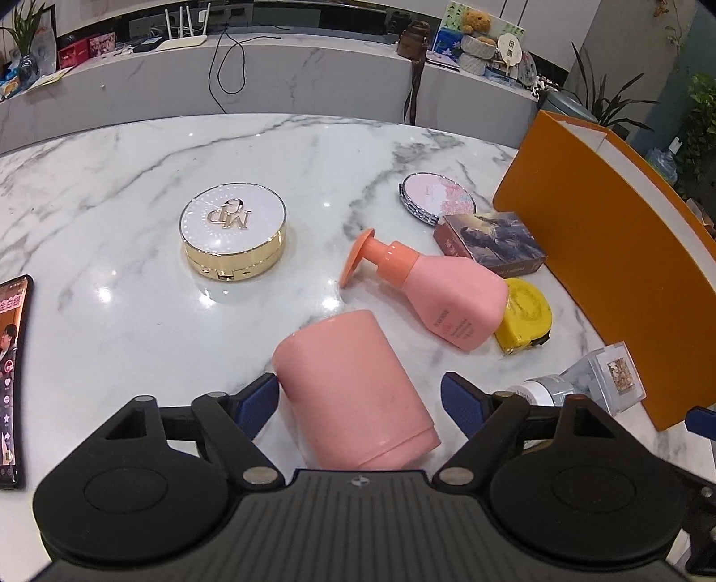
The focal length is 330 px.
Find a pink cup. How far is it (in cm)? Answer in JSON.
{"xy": [354, 385], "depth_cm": 13.1}
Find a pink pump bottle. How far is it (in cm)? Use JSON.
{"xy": [443, 300], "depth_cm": 19.0}
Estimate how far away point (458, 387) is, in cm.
12.6
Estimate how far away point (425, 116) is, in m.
1.208
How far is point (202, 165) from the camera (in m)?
0.277
